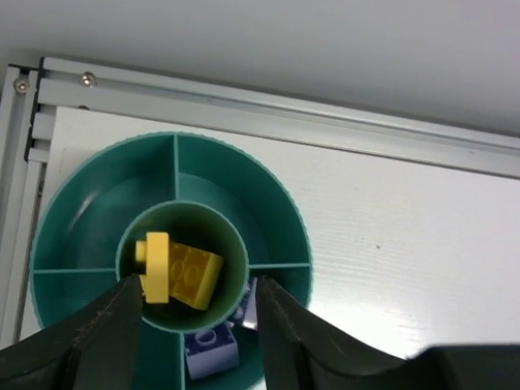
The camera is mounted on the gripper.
(1) Which direction, left or right, aligns the end effector with the metal rail at (26, 122)?
Solution: Left.
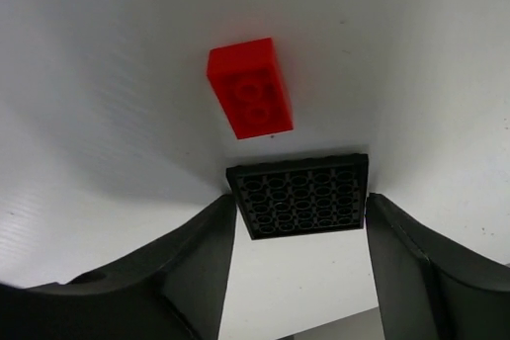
(2) Which direction, left or right, aligns the end effector with the red lego brick?
Solution: Left.
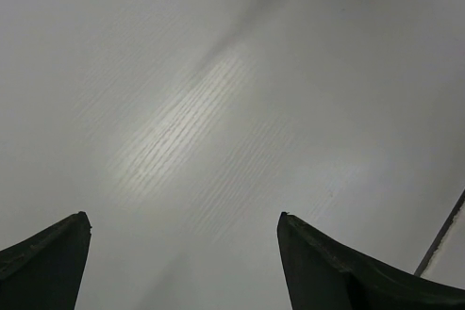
(3) Which direction, left or right, aligns the end effector with the dark rail at (451, 219)?
Solution: Right.
